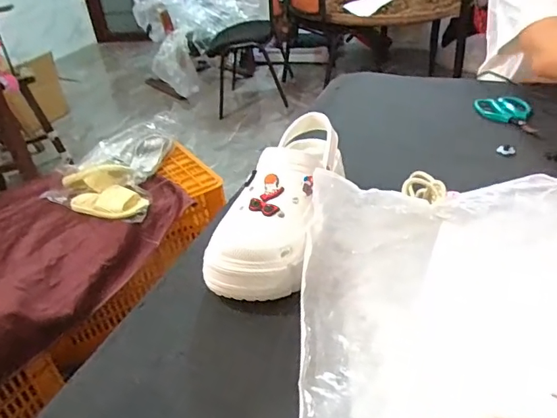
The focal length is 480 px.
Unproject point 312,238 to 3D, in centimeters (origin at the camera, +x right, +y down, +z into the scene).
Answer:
(3.4, 2.9, 47.4)

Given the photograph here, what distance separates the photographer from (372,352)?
41.3 cm

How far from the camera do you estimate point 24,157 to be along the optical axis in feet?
6.275

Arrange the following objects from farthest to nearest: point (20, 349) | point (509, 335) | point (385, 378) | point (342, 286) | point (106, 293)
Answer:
point (106, 293) > point (20, 349) > point (342, 286) > point (385, 378) > point (509, 335)

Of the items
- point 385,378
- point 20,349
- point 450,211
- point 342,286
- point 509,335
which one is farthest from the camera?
point 20,349

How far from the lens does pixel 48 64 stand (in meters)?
2.198

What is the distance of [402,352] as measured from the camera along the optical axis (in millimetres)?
414

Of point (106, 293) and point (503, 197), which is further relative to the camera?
point (106, 293)

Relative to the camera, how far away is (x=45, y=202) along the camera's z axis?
1404 millimetres

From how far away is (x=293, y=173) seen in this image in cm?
49.6

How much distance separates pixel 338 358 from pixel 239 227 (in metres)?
0.155

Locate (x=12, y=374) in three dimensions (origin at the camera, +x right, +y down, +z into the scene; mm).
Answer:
(-639, 397, 1145)

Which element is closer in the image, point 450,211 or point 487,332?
point 487,332

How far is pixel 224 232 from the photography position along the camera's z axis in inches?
18.61

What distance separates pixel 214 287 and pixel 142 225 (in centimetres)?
92.8

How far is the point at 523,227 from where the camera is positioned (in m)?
0.472

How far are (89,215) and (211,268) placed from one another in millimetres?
945

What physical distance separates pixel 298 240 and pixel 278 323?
86 mm

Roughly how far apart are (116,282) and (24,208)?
0.386 metres

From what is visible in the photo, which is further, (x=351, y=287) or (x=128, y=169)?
(x=128, y=169)

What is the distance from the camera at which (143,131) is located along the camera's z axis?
1607mm

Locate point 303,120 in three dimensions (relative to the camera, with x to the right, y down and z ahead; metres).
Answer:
(0.031, -0.108, 0.587)

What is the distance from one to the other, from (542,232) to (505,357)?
161 millimetres
